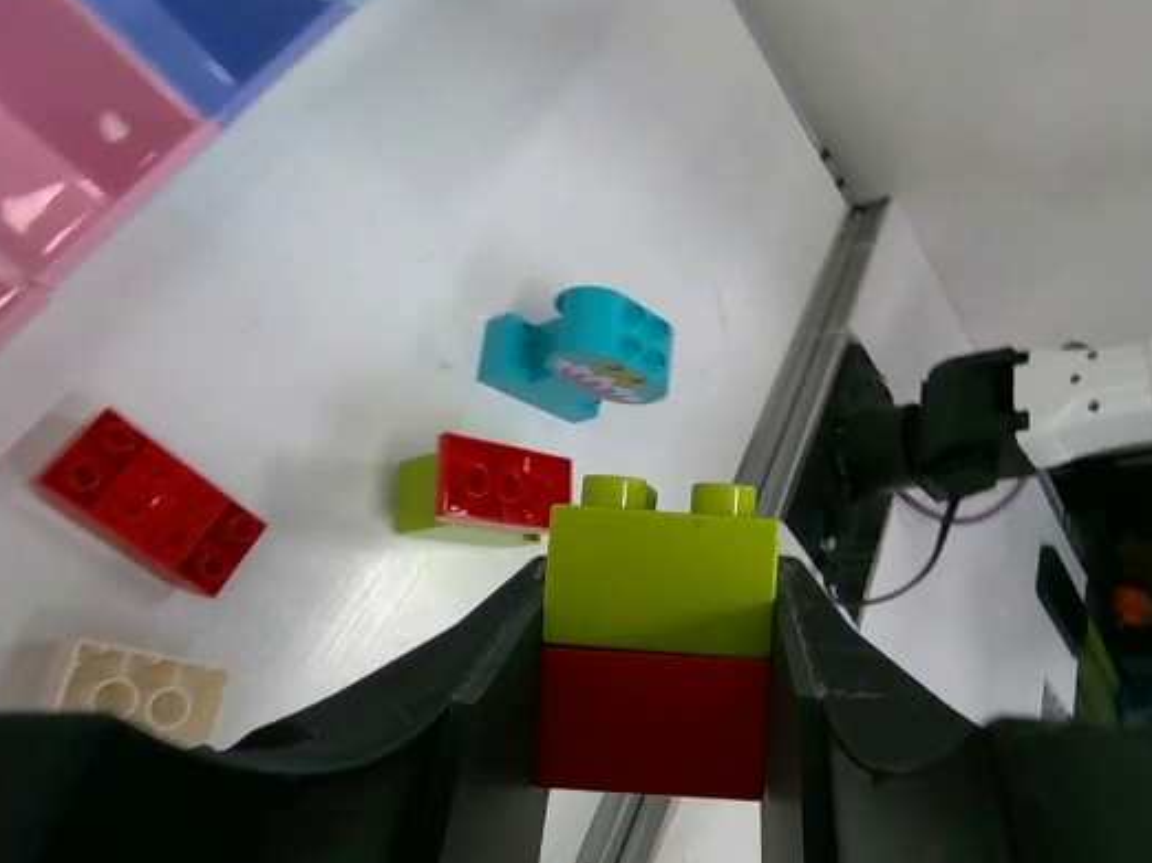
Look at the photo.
Does the red lego @ (115,480) fall inside the left half of the frame?

yes

If the arm's fingers were set just wide enough for the cyan lego @ (605,352), would they be too wide for the binned green lego @ (641,579)?

yes

If a lidar swept both from the same distance, which of the red lego @ (115,480) or the binned green lego @ (641,579) would it hit with fewer beams?

the binned green lego

If the gripper ignored the item closer to the image's bottom edge, which of the binned green lego @ (641,579) or the cyan lego @ (605,352) would it pick?

the cyan lego

Which way would a fan aimed from the binned green lego @ (641,579) at the red lego @ (115,480) push the air, right or left as seen by the camera?

left

